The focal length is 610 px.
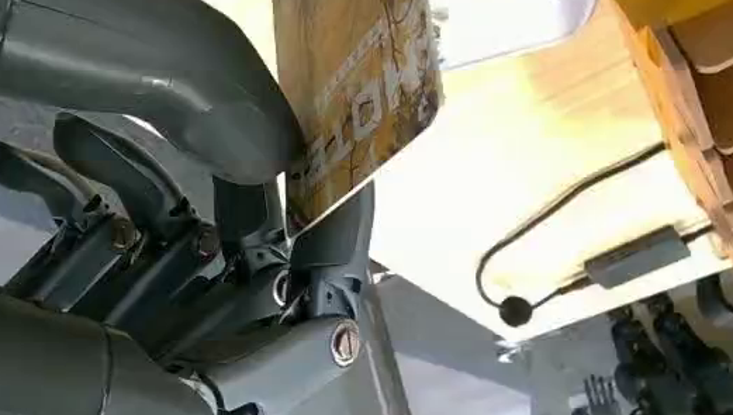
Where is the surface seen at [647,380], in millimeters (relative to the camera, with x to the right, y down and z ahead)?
(864, 537, 1975)

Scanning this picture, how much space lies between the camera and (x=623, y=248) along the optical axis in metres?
0.489

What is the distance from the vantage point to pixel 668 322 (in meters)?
2.128

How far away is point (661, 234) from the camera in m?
0.478

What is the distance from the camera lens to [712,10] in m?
0.181

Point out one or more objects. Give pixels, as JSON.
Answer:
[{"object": "card", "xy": [358, 37]}]

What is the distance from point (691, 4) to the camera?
184 millimetres

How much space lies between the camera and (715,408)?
1969 millimetres

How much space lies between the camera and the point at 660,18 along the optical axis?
0.611 feet

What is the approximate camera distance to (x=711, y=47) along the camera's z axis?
179 mm
